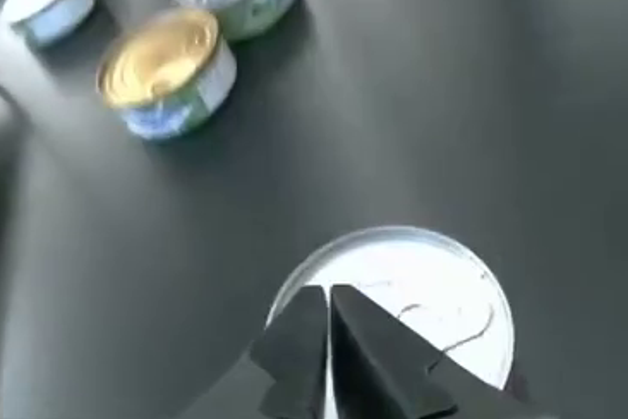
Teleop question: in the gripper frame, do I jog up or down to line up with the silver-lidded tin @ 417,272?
down

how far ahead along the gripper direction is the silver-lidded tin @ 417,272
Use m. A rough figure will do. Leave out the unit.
0.08

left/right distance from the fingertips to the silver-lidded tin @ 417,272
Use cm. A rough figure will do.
right 4

